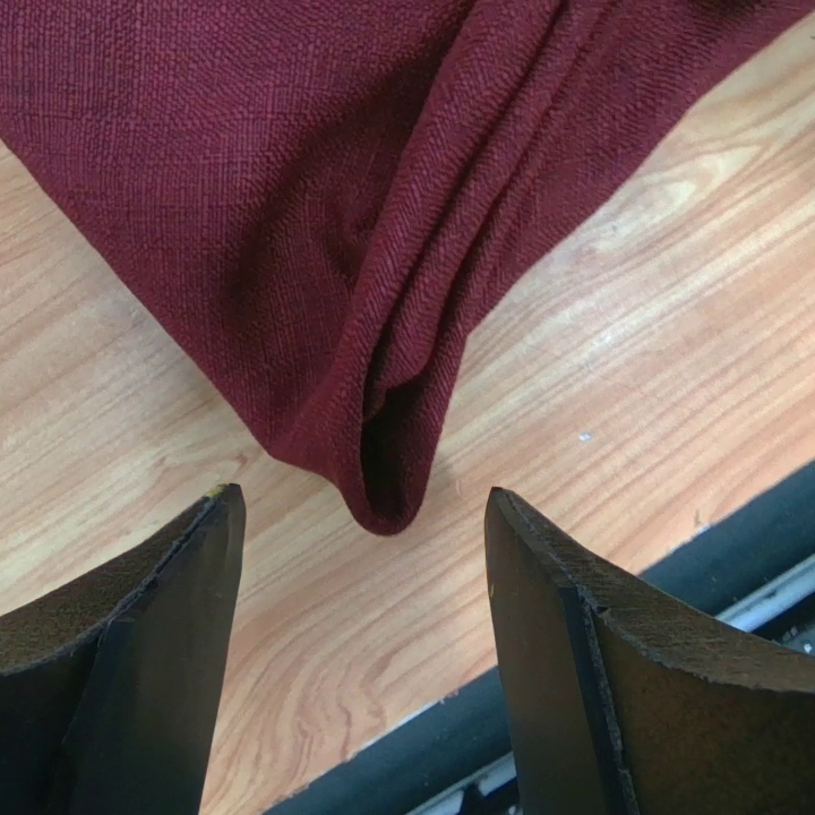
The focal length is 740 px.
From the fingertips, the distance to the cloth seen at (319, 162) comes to 71 mm.
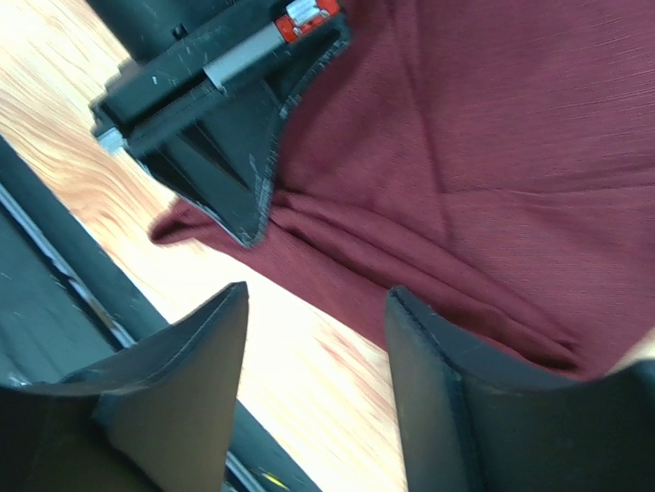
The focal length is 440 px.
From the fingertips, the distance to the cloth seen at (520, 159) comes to 129 mm.
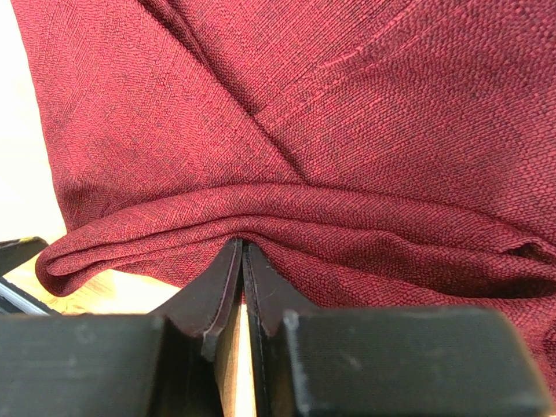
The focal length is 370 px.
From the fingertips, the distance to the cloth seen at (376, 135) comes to 66 mm.
